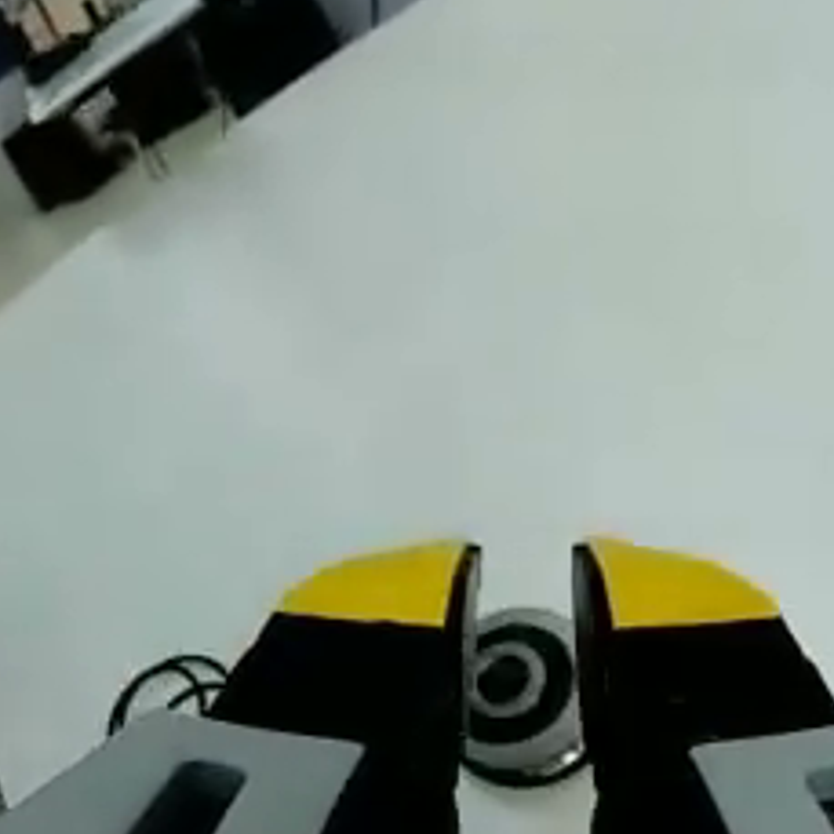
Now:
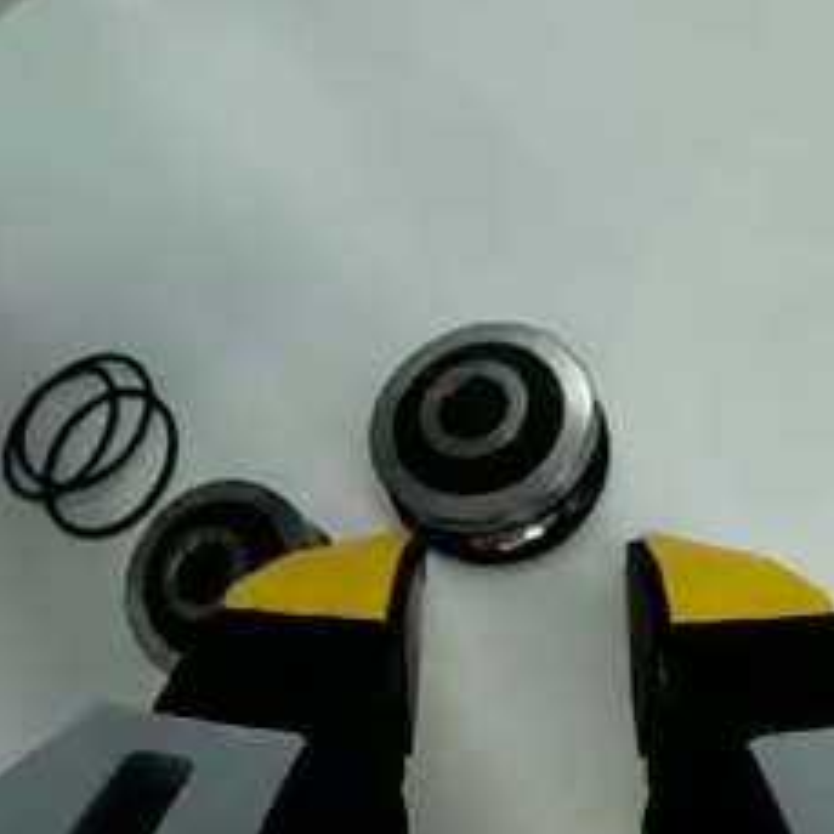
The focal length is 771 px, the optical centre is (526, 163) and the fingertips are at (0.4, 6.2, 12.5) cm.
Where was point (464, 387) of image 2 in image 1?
[496, 664]
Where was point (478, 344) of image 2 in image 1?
[505, 626]
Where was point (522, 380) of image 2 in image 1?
[540, 656]
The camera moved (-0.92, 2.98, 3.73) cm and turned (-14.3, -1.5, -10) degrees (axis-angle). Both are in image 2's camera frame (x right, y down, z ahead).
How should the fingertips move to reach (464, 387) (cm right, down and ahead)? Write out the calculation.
Same point in image 1: (496, 664)
Lens distortion: too large to triangulate
Depth ≈ 13.2 cm
Right of the camera ≈ -1.1 cm
Down from the camera ≈ 4.0 cm
From the fingertips = (right, down, depth) - fingertips = (-1.1, 4.0, 13.2) - (0.4, 6.2, 12.5) = (-1.5, -2.2, 0.7) cm
Would closing now pinch that exact spot? no
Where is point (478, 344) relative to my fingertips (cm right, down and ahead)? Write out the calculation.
Same point in image 1: (505, 626)
Lens distortion: too large to triangulate
Depth ≈ 13.9 cm
Right of the camera = (x - centre x) × depth / focal length = (478 - 526) × 13.9 / 771 = -0.9 cm
Down from the camera = (y - centre y) × depth / focal length = (344 - 163) × 13.9 / 771 = 3.3 cm
From the fingertips = (right, down, depth) - fingertips = (-0.9, 3.3, 13.9) - (0.4, 6.2, 12.5) = (-1.3, -2.9, 1.4) cm
Would closing now pinch that exact spot? no
